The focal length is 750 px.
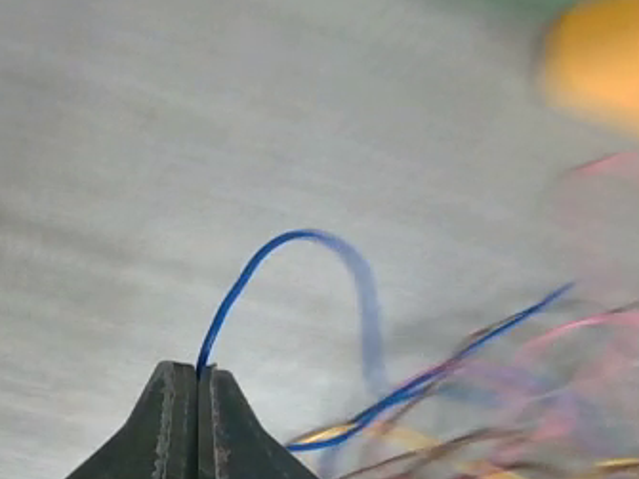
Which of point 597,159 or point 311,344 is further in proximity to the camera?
point 597,159

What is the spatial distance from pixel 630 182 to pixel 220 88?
0.549 ft

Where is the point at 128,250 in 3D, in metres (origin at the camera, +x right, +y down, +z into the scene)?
(-0.064, 0.004, 0.247)

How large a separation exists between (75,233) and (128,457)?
16.4 centimetres

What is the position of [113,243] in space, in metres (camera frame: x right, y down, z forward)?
(-0.069, 0.001, 0.245)

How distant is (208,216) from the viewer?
0.841ft

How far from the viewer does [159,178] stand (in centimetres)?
25.0

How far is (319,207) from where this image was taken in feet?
0.886

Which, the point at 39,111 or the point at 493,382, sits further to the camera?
the point at 493,382

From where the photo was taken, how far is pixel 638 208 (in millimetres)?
316

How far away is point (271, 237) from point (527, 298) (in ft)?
0.346

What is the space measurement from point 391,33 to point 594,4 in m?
0.066

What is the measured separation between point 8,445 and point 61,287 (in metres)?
0.056

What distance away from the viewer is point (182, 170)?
0.253m

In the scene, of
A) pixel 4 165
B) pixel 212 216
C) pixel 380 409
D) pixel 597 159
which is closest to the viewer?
pixel 4 165

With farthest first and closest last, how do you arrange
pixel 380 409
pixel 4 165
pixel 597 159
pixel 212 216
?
pixel 597 159 > pixel 380 409 > pixel 212 216 > pixel 4 165

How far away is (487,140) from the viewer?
29.2 centimetres

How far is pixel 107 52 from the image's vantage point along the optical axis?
0.243 metres

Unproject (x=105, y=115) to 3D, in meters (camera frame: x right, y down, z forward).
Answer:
(-0.070, -0.041, 0.243)

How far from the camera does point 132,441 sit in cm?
9.5

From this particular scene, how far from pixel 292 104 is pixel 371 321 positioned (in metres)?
0.083

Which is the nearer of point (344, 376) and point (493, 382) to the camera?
point (344, 376)

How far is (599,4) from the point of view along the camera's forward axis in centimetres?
26.5
